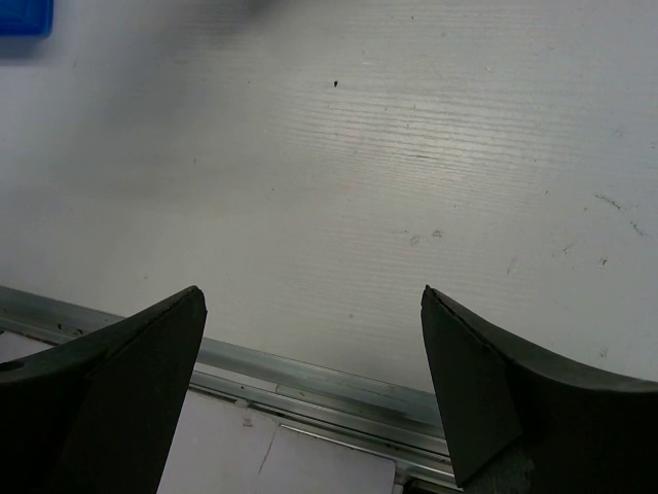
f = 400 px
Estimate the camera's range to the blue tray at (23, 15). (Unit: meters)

0.323 m.

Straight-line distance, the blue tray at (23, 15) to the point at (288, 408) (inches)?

Roughly 14.8 in.

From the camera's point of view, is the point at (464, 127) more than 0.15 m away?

yep

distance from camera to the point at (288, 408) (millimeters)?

296 mm.

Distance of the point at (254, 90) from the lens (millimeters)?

Close to 295 mm.

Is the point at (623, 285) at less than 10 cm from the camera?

nope

